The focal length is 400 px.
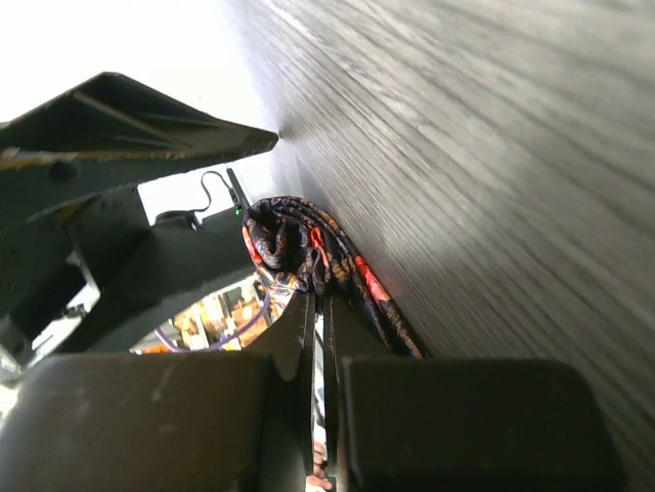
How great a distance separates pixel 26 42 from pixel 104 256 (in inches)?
23.11

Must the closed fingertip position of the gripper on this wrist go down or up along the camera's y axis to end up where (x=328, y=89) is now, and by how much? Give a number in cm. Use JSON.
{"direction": "up", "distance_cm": 5.6}

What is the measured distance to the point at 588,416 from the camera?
31mm

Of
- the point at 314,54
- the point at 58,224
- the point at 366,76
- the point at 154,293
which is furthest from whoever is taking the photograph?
the point at 154,293

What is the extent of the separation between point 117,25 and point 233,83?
19.87 inches

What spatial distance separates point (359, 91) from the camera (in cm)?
8.2

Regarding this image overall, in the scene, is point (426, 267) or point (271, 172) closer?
point (426, 267)

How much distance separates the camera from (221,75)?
290mm

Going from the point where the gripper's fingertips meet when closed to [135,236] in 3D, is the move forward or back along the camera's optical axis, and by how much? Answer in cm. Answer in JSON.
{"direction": "forward", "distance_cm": 6.9}

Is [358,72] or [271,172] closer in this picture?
[358,72]

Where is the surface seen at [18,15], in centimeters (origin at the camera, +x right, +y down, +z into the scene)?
(-43.2, -32.0, 55.5)

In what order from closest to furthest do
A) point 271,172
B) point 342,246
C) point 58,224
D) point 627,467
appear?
1. point 627,467
2. point 342,246
3. point 58,224
4. point 271,172

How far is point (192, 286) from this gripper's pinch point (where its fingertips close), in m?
0.079

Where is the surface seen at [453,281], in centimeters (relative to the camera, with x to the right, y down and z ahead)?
(2.4, 0.7, 7.5)

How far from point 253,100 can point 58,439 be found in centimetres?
19.6

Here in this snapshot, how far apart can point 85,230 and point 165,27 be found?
0.578 m

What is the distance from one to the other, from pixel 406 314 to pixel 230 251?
12.8 cm

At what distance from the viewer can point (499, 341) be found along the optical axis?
68 mm

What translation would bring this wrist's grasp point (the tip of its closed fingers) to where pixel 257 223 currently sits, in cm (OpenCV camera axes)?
(-2.5, -2.6, 0.7)

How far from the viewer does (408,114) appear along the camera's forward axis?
6.7 cm

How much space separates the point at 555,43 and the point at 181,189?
2.850 feet

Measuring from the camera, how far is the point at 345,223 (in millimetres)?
131

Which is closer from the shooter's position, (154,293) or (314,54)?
(314,54)

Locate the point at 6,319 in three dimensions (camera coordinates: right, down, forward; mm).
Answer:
(-127, 29, 156)

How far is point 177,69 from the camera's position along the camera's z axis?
67.6cm

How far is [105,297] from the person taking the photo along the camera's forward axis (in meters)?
0.191

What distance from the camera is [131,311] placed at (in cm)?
18.4
